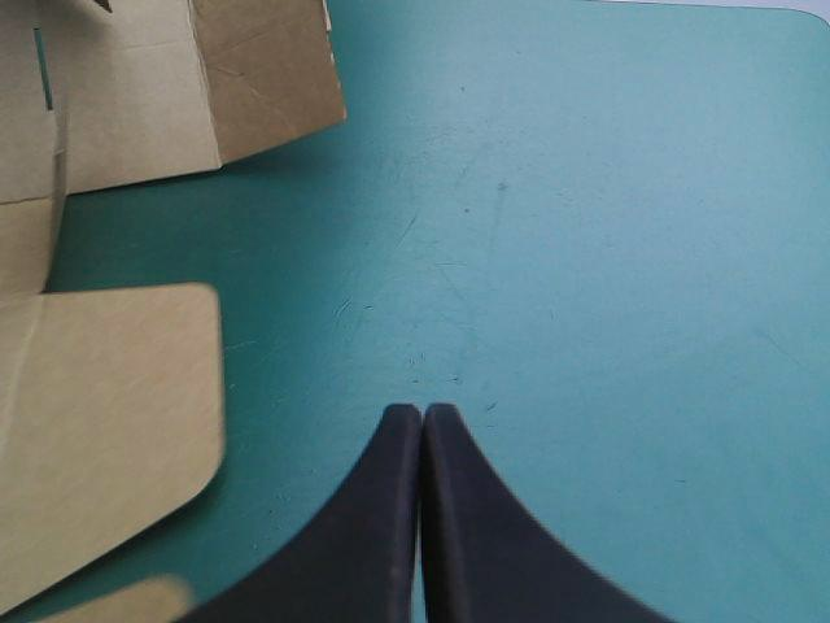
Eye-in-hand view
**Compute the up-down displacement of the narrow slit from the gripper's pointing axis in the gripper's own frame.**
Up: 7 centimetres

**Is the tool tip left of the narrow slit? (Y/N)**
N

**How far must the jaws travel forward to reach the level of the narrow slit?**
34 centimetres

